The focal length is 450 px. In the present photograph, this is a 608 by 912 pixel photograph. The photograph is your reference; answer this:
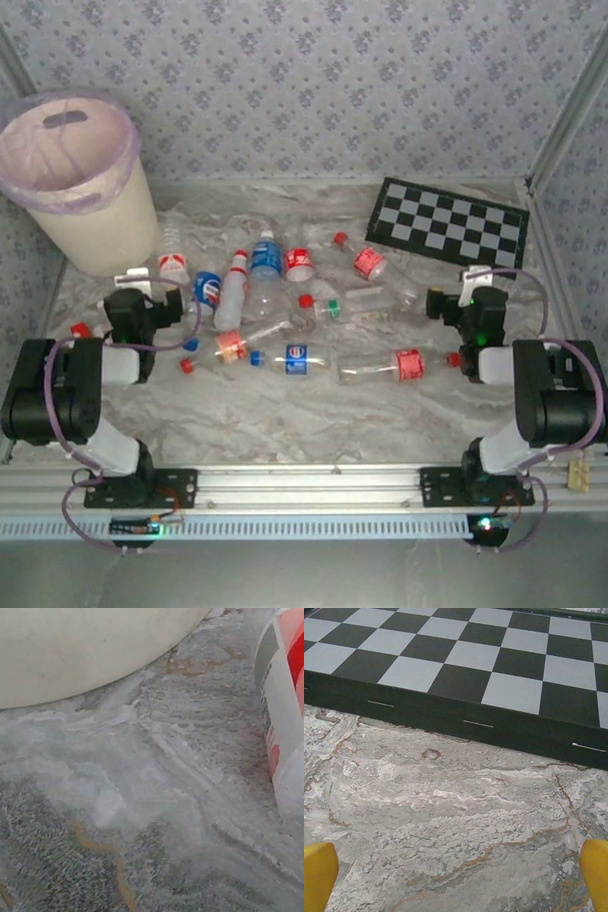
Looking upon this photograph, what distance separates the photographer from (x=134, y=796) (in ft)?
0.558

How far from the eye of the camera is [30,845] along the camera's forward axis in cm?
16.5

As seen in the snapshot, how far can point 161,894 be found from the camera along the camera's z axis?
0.490 ft

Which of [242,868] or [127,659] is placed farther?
[127,659]

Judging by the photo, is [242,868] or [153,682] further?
[153,682]

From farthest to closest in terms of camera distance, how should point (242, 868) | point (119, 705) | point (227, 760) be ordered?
point (119, 705), point (227, 760), point (242, 868)

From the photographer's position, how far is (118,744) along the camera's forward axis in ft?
0.604

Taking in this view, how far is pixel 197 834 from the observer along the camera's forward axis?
159mm

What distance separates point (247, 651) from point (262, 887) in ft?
0.358

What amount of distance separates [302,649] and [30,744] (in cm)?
11.8

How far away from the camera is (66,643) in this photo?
167 mm

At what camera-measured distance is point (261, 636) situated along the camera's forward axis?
145 mm

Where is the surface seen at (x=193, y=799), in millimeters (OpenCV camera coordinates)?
(16, 14, 166)

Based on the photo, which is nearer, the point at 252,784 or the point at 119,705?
the point at 252,784

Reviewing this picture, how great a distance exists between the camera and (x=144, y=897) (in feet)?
0.491

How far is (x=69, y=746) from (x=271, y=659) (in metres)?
0.092

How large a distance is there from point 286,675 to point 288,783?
1.23 inches

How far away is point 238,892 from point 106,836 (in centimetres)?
5.0

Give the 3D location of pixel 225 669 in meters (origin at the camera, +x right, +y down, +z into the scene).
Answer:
(0.033, -0.041, 0.199)

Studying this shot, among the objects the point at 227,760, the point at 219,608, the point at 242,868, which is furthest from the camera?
the point at 219,608

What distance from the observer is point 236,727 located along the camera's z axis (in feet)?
0.594

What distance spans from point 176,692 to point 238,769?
0.047 m

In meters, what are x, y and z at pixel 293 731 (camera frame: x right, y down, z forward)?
(0.038, -0.008, 0.116)
